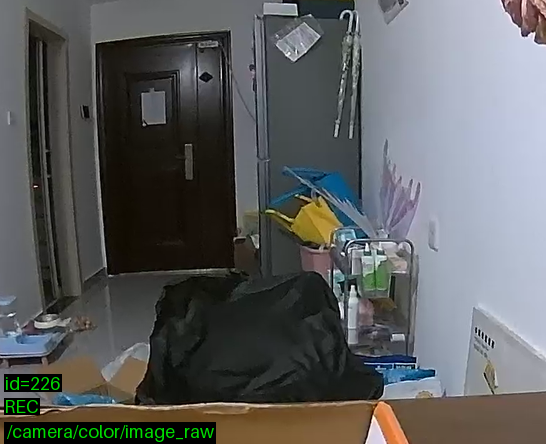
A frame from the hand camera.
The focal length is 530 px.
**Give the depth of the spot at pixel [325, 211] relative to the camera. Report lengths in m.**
approx. 2.53 m

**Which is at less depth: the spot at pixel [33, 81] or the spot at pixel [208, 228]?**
the spot at pixel [33, 81]

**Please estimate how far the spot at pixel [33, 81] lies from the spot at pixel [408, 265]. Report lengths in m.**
approx. 2.91 m

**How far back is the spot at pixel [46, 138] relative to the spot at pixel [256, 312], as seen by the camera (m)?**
approx. 2.26 m

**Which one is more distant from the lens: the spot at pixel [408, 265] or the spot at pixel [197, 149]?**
the spot at pixel [197, 149]

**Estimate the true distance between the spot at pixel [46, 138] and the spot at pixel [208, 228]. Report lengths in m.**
approx. 1.64 m

